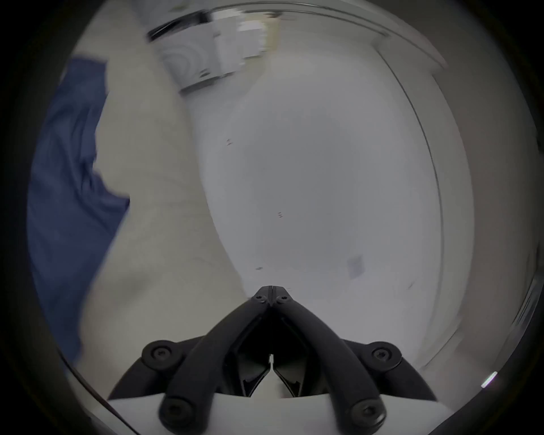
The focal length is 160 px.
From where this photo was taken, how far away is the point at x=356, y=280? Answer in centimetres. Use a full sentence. From where the picture was taken, the point at x=356, y=280 is about 130.0 cm away.
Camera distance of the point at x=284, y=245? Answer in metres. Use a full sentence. The camera is separated from the point at x=284, y=245 by 1.198 m.
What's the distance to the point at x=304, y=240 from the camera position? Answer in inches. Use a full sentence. From the viewpoint of this photo, the point at x=304, y=240 is 47.7 in away.
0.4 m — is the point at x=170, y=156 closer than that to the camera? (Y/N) N
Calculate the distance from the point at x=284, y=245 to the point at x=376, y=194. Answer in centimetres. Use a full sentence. The straight-line distance between the point at x=284, y=245 and the point at x=376, y=194 is 94.4 cm.
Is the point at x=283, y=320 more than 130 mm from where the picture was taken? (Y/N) N
